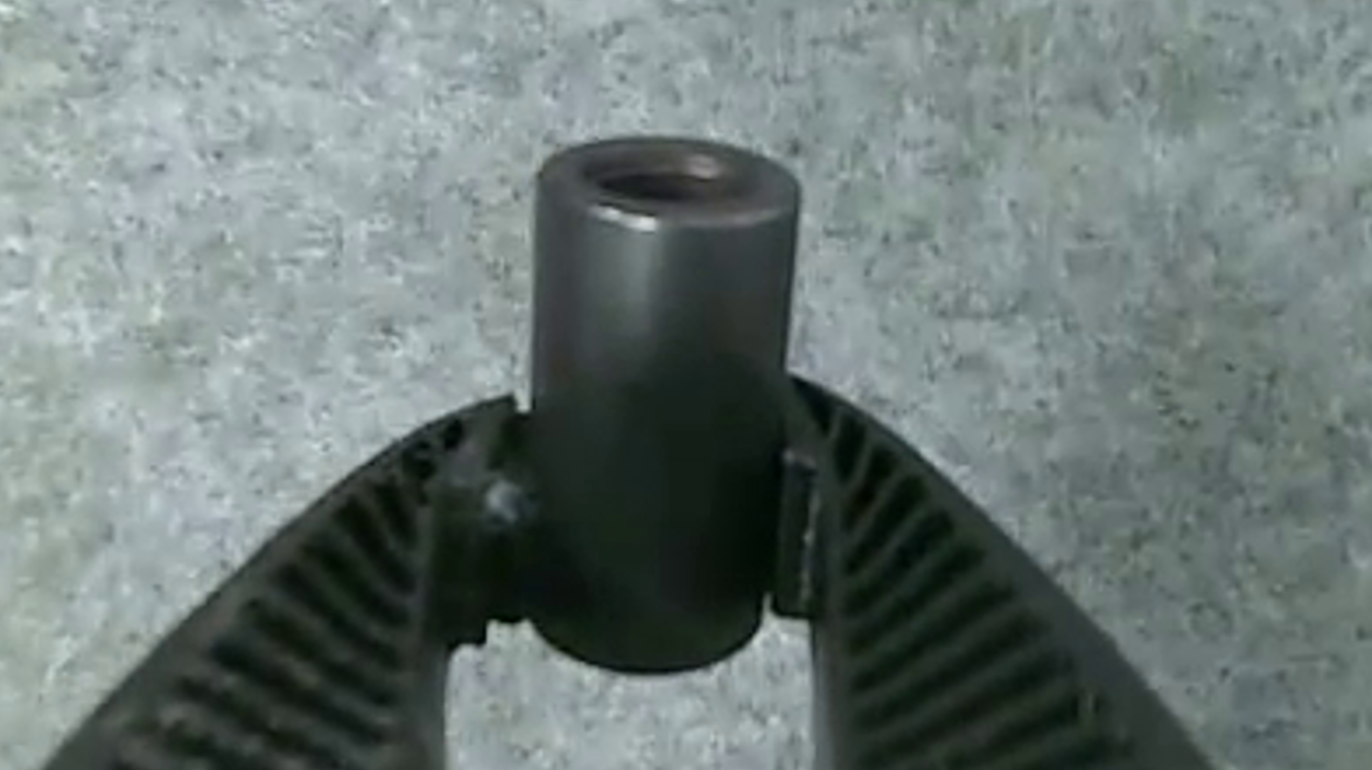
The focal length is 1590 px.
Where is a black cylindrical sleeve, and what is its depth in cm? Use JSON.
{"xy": [666, 278], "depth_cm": 11.0}
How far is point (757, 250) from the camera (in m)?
0.112
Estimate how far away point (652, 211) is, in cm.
10.9
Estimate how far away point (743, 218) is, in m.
0.111
